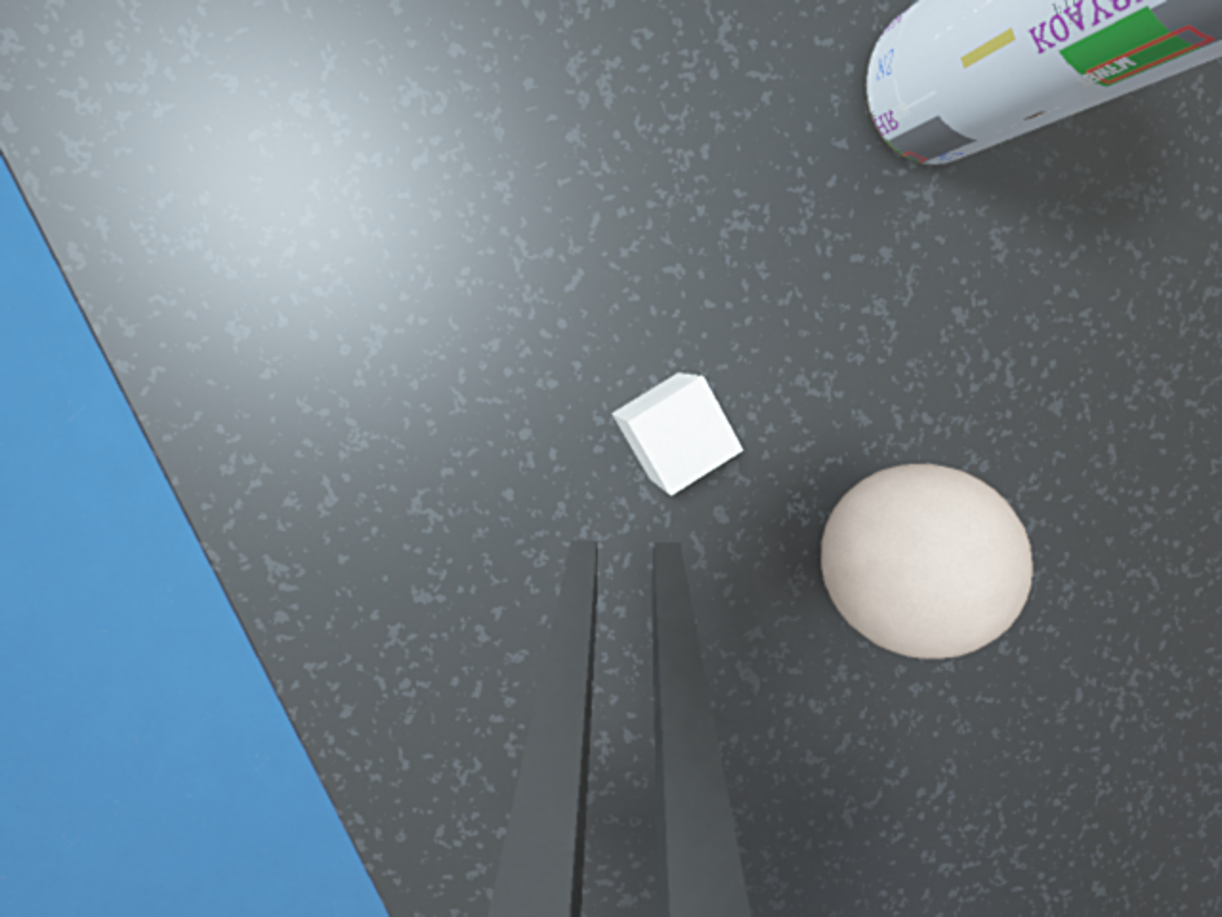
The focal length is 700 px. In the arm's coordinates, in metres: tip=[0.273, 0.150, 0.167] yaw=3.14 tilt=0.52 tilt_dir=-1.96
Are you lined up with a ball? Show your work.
Ball: at (927, 560)
Where the gripper would land: (562, 470)
Offset right in the image ≈ 0.104 m
Offset up in the image ≈ -0.020 m
Image right, in the arm's axes = (cos(yaw), sin(yaw)) = (cos(3.14), sin(3.14)) = (-1.000, 0.002)
Image up, in the arm's axes = (-sin(yaw), cos(yaw)) = (-0.002, -1.000)
Move = offset right * image right + offset up * image up = 0.104 * (-1.000, 0.002) + (-0.020) * (-0.002, -1.000) = (-0.104, 0.020) m
New position = tip + move = (0.273, 0.150) + (-0.104, 0.020) = (0.169, 0.170) m
Distance to move = sqrt((-0.104)^2 + 0.020^2) = 0.106 m
Lined up (within 0.02 m)? 0.106 >= 0.02, so no
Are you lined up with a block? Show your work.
Block: at (676, 430)
Where the gripper would land: (562, 470)
Offset right in the image ≈ 0.034 m
Offset up in the image ≈ 0.017 m
Image right, in the arm's axes = (cos(yaw), sin(yaw)) = (cos(3.14), sin(3.14)) = (-1.000, 0.002)
Image up, in the arm's axes = (-sin(yaw), cos(yaw)) = (-0.002, -1.000)
Move = offset right * image right + offset up * image up = 0.034 * (-1.000, 0.002) + 0.017 * (-0.002, -1.000) = (-0.034, -0.017) m
New position = tip + move = (0.273, 0.150) + (-0.034, -0.017) = (0.239, 0.133) m
Distance to move = sqrt((-0.034)^2 + (-0.017)^2) = 0.038 m
Lined up (within 0.02 m)? 0.038 >= 0.02, so no
